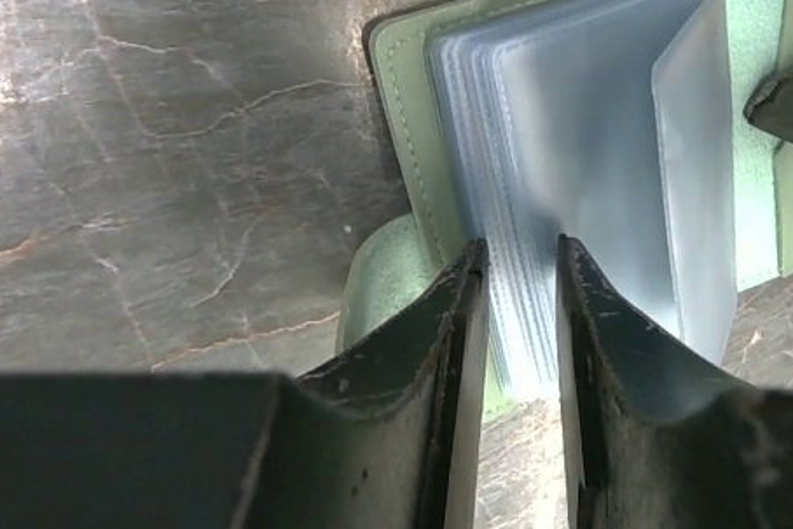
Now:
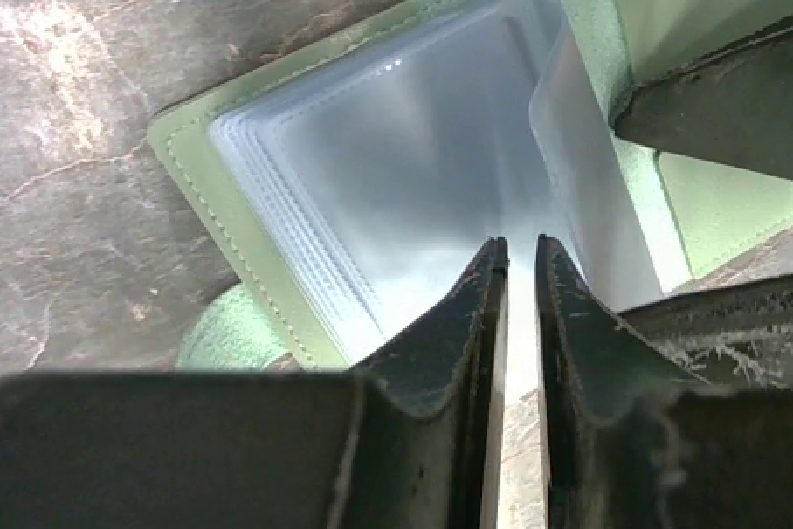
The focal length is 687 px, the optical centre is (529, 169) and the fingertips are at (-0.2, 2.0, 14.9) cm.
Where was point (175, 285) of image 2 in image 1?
[367, 225]
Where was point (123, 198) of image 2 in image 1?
[346, 126]
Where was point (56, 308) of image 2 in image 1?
[255, 234]
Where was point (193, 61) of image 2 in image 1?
out of view
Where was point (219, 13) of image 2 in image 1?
out of view
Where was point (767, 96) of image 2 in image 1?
out of view
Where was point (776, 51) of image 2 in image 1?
out of view
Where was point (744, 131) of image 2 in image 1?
out of view
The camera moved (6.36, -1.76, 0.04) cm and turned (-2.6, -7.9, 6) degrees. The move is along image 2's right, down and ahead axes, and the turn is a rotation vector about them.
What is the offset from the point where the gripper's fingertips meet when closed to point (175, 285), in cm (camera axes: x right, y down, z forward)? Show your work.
Same point in image 1: (367, 225)
Lens distortion: small
Without the rotation = (367, 225) rotated by (2.6, 7.9, -6) degrees = (470, 204)
Parallax in x = 470 - 175 = 295 px
Pixels from centre = 470 - 529 = -59 px
Depth = (focal length * move right - pixels from centre * move ahead) / parallax = (687 * 6.36 - (-59) * 0.04) / 295 = (4369.32 - (-2.36)) / 295 = 4371.68 / 295 = 14.8 cm
Right of the camera = (x - centre x) * depth / focal length = (175 - 529) * 14.8 / 687 = -7.6 cm
Down from the camera = (y - centre y) * depth / focal length = (285 - 169) * 14.8 / 687 = 2.5 cm
From the fingertips = (right, down, depth) - fingertips = (-7.6, 2.5, 14.8) - (-0.2, 2.0, 14.9) = (-7.4, 0.5, -0.1) cm
Between the fingers? no
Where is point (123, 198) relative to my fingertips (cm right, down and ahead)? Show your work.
Same point in image 1: (346, 126)
Lens distortion: small
Without the rotation = (346, 126) rotated by (2.6, 7.9, -6) degrees = (439, 110)
Parallax in x = 439 - 123 = 316 px
Pixels from centre = 439 - 529 = -90 px
Depth = (focal length * move right - pixels from centre * move ahead) / parallax = (687 * 6.36 - (-90) * 0.04) / 316 = (4369.32 - (-3.6)) / 316 = 4372.92 / 316 = 13.8 cm
Right of the camera = (x - centre x) * depth / focal length = (123 - 529) * 13.8 / 687 = -8.2 cm
Down from the camera = (y - centre y) * depth / focal length = (198 - 169) * 13.8 / 687 = 0.6 cm
From the fingertips = (right, down, depth) - fingertips = (-8.2, 0.6, 13.8) - (-0.2, 2.0, 14.9) = (-8.0, -1.4, -1.1) cm
Between the fingers? no
